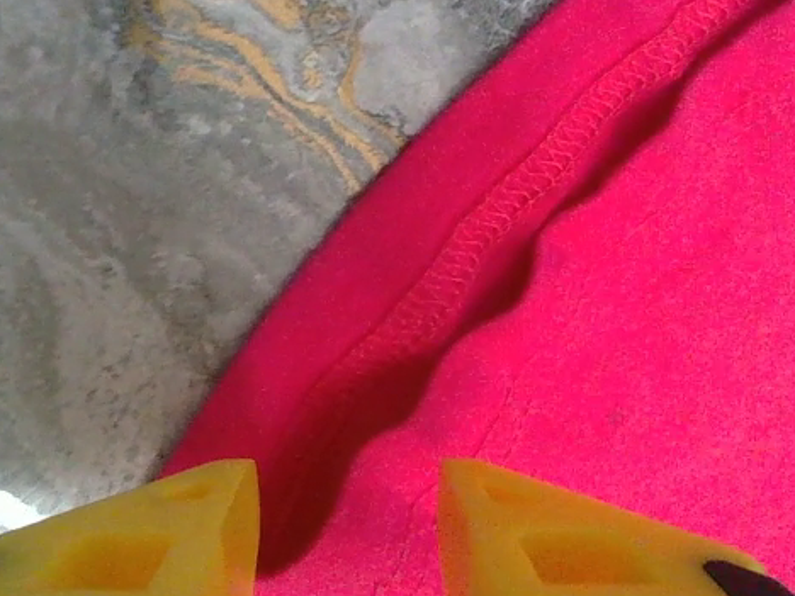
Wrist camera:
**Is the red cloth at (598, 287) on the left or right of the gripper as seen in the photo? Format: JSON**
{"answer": "right"}

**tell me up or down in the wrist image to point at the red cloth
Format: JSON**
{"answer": "up"}

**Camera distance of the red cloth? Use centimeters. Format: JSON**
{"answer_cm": 11.4}

